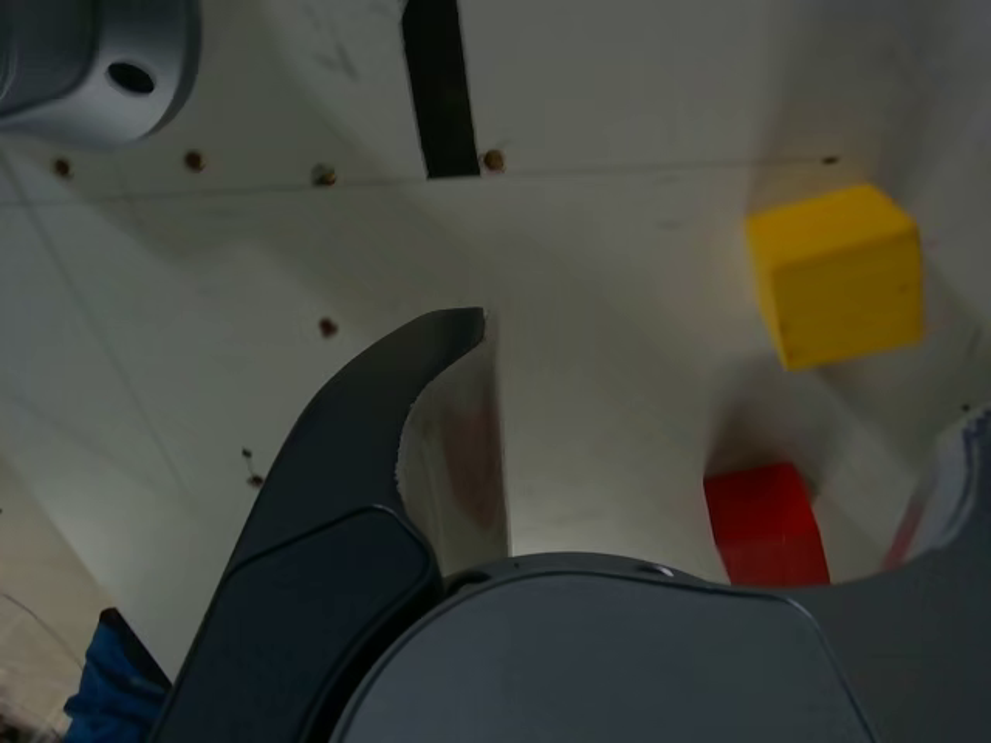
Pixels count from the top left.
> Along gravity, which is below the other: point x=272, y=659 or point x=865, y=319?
Point x=865, y=319
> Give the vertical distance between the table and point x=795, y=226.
Approximately 0.017 m
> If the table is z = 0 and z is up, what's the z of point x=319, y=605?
Approximately 0.182 m
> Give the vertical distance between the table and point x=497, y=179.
Approximately 0.000 m
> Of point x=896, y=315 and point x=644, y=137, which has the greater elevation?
Point x=896, y=315
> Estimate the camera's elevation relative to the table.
Approximately 0.217 m
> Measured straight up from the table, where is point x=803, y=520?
Approximately 0.027 m
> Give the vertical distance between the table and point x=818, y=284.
Approximately 0.038 m
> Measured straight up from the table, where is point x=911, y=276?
Approximately 0.039 m
